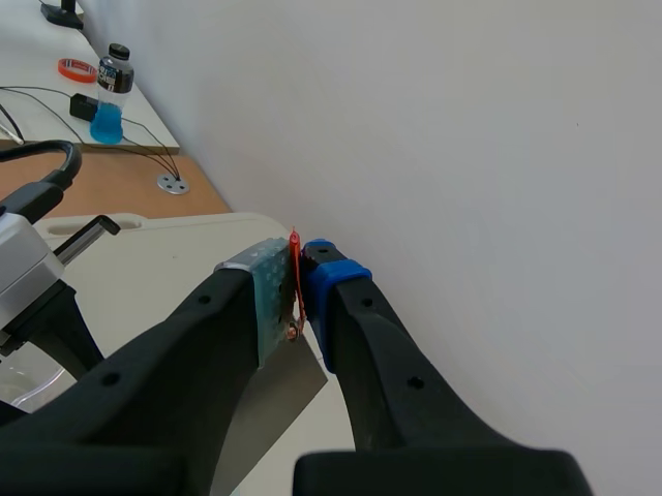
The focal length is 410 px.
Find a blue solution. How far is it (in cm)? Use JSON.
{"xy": [107, 124], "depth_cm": 92.7}
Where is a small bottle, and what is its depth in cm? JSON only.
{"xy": [114, 80], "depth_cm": 84.7}
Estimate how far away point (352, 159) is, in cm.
71.3
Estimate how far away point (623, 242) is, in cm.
46.5
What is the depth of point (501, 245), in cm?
56.2
